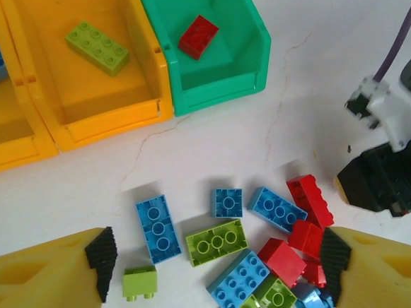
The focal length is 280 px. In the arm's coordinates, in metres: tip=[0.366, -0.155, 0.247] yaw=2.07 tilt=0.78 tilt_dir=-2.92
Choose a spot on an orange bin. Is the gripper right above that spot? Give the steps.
Orange bin: at (105, 114)
Going straight down, the gripper lands at: (163, 228)
Error right in the image ~ -0.065 m
Error up in the image ~ 0.109 m
Image right, in the arm's axes = (cos(yaw), sin(yaw)) = (cos(2.07), sin(2.07)) = (-0.479, 0.878)
Image up, in the arm's axes = (-sin(yaw), cos(yaw)) = (-0.878, -0.479)
Move = error right * image right + error up * image up = -0.065 * (-0.479, 0.878) + 0.109 * (-0.878, -0.479) = (-0.065, -0.109) m
Goal = tip + move = (0.366, -0.155) + (-0.065, -0.109) = (0.301, -0.264) m
Distance to move = sqrt((-0.065)**2 + (-0.109)**2) = 0.127 m
Lined up (within 0.02 m)? 0.127 >= 0.02, so no
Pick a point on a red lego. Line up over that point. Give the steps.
Red lego: at (198, 36)
Going straight down, the gripper lands at: (163, 228)
Error right in the image ~ 0.033 m
Error up in the image ~ 0.227 m
Image right, in the arm's axes = (cos(yaw), sin(yaw)) = (cos(2.07), sin(2.07)) = (-0.479, 0.878)
Image up, in the arm's axes = (-sin(yaw), cos(yaw)) = (-0.878, -0.479)
Move = error right * image right + error up * image up = 0.033 * (-0.479, 0.878) + 0.227 * (-0.878, -0.479) = (-0.215, -0.080) m
Goal = tip + move = (0.366, -0.155) + (-0.215, -0.080) = (0.151, -0.235) m
Distance to move = sqrt((-0.215)**2 + (-0.080)**2) = 0.229 m
Lined up to begin with (within 0.02 m)? 0.229 >= 0.02, so no
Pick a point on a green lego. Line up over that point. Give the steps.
Green lego: at (97, 47)
Going straight down, the gripper lands at: (163, 228)
Error right in the image ~ -0.084 m
Error up in the image ~ 0.194 m
Image right, in the arm's axes = (cos(yaw), sin(yaw)) = (cos(2.07), sin(2.07)) = (-0.479, 0.878)
Image up, in the arm's axes = (-sin(yaw), cos(yaw)) = (-0.878, -0.479)
Move = error right * image right + error up * image up = -0.084 * (-0.479, 0.878) + 0.194 * (-0.878, -0.479) = (-0.130, -0.167) m
Goal = tip + move = (0.366, -0.155) + (-0.130, -0.167) = (0.236, -0.322) m
Distance to move = sqrt((-0.130)**2 + (-0.167)**2) = 0.212 m
Lined up to begin with (within 0.02 m)? 0.212 >= 0.02, so no
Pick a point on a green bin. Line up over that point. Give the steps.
Green bin: at (219, 86)
Going straight down, the gripper lands at: (163, 228)
Error right in the image ~ 0.053 m
Error up in the image ~ 0.153 m
Image right, in the arm's axes = (cos(yaw), sin(yaw)) = (cos(2.07), sin(2.07)) = (-0.479, 0.878)
Image up, in the arm's axes = (-sin(yaw), cos(yaw)) = (-0.878, -0.479)
Move = error right * image right + error up * image up = 0.053 * (-0.479, 0.878) + 0.153 * (-0.878, -0.479) = (-0.160, -0.027) m
Goal = tip + move = (0.366, -0.155) + (-0.160, -0.027) = (0.206, -0.182) m
Distance to move = sqrt((-0.160)**2 + (-0.027)**2) = 0.162 m
Lined up to begin with (within 0.02 m)? 0.162 >= 0.02, so no
